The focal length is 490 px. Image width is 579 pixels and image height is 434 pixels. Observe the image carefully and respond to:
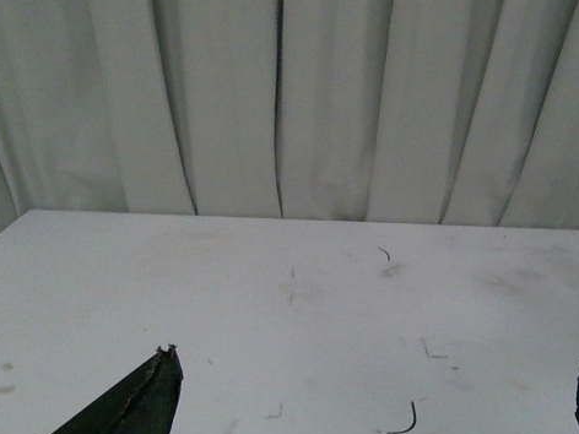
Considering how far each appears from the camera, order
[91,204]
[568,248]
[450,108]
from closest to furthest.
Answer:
[450,108], [568,248], [91,204]

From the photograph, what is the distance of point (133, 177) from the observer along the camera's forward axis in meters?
0.682

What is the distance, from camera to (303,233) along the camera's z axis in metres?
0.675

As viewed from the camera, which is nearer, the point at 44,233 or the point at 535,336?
the point at 535,336

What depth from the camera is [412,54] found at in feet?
1.824

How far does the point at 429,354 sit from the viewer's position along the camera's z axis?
1.506 ft

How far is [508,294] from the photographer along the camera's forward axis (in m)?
0.545

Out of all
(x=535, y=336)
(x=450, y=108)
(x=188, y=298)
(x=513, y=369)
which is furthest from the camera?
(x=450, y=108)

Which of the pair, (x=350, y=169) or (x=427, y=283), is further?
(x=350, y=169)

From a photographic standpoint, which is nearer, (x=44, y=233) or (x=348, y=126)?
(x=348, y=126)

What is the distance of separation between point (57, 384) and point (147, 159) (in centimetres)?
32.0

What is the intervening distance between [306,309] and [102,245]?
0.291 metres

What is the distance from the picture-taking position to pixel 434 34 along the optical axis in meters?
0.544

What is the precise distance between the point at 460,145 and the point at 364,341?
29.7 centimetres

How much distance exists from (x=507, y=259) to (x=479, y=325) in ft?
0.507

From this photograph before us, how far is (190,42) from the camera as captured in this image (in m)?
0.577

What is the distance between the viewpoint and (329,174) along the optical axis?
0.666 metres

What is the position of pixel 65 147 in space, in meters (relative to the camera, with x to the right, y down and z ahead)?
(-0.294, -0.090, 0.675)

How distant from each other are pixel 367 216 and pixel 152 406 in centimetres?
62.6

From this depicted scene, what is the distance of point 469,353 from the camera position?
45.8 cm

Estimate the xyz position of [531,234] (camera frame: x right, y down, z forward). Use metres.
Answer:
(0.347, 0.025, 0.674)

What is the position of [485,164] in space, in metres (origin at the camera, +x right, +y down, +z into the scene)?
(0.257, -0.068, 0.628)

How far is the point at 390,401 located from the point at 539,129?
0.393 metres
